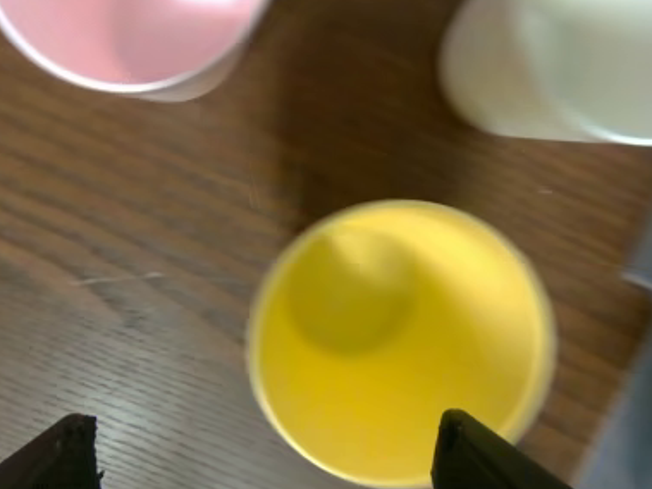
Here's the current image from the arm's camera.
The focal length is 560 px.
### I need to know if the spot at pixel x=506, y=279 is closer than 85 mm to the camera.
No

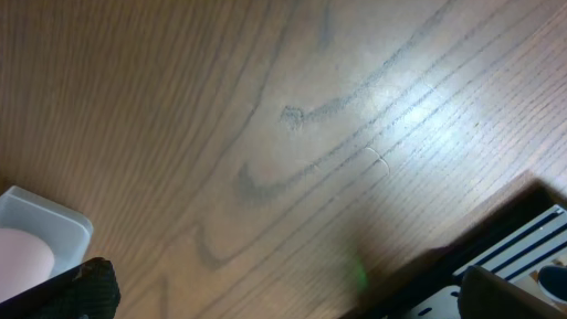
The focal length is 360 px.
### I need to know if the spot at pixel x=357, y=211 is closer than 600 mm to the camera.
Yes

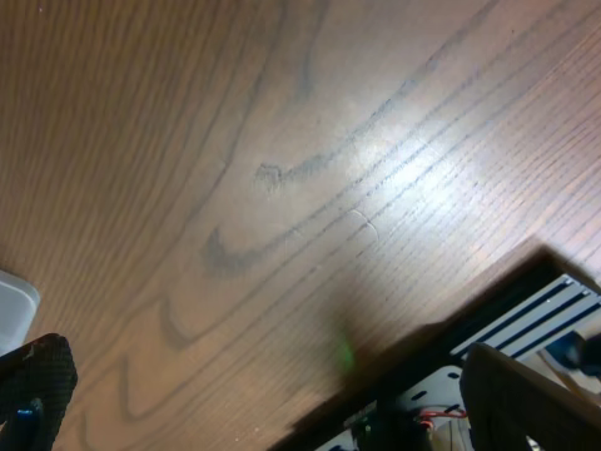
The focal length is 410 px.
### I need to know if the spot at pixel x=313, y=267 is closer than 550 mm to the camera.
Yes

